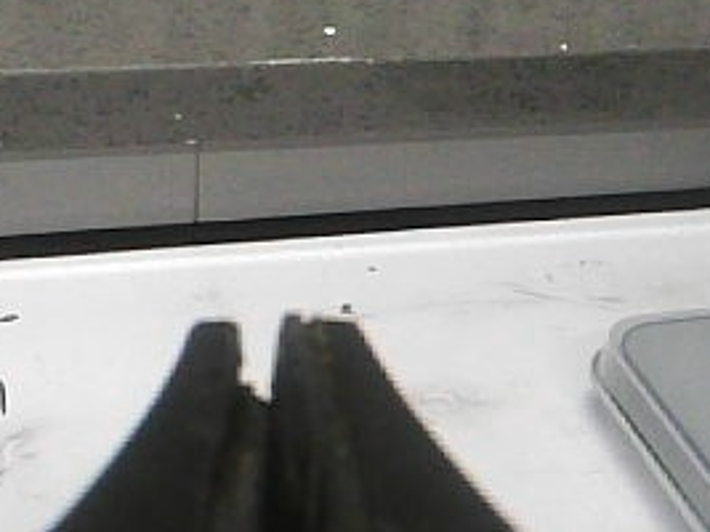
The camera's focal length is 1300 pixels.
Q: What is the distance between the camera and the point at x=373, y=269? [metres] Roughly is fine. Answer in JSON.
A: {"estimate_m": 0.62}
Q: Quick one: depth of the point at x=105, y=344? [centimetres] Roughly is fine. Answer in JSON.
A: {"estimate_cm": 55}
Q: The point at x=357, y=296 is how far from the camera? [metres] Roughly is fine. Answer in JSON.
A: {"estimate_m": 0.60}
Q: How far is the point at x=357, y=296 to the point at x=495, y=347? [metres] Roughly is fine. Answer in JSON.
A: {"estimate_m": 0.07}
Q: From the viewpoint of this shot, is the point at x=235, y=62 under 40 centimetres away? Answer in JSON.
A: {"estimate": false}
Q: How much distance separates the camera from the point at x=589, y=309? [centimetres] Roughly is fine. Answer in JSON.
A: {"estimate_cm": 60}
